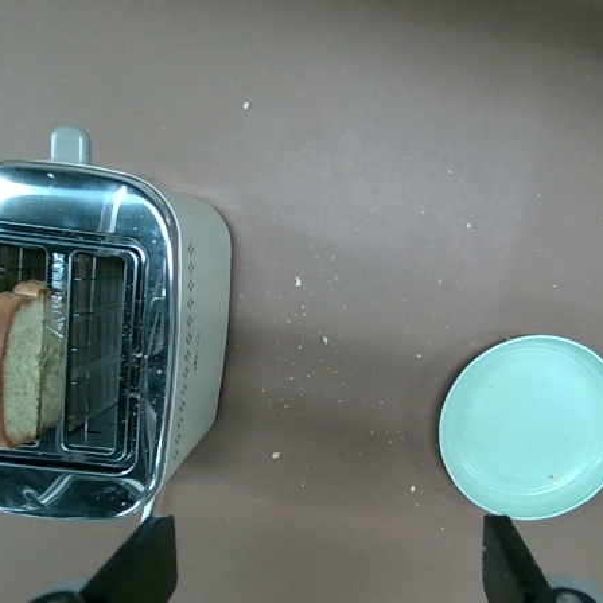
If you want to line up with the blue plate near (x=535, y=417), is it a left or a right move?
From what I can see, right.

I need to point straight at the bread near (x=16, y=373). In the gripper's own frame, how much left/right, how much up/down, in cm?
Aligning the claw with the bread near (x=16, y=373) in gripper coordinates takes 20.3 cm left and 2.1 cm up.

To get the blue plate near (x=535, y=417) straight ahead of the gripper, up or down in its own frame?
You'd move down.

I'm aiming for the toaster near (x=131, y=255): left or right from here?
Left!

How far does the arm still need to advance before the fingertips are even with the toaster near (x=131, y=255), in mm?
Approximately 187 mm.

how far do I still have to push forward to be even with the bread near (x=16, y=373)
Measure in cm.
About 15.6 cm.

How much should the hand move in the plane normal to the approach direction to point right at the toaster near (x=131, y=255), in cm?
It's 14.4 cm left and 9.5 cm up in the gripper's frame.

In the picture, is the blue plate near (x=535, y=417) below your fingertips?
No.

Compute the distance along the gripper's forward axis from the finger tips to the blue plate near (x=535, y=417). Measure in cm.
Still 38.4 cm.

